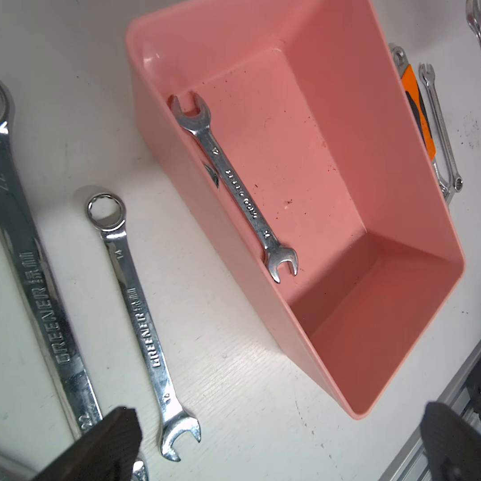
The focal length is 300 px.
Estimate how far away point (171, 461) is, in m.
0.208
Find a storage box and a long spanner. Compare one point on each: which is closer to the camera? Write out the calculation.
Storage box: at (280, 52), depth ≈ 25.1 cm
Long spanner: at (110, 223), depth ≈ 18.8 cm
Depths: 18.8 < 25.1
Answer: long spanner
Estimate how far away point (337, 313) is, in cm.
28.0
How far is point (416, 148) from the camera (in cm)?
22.2
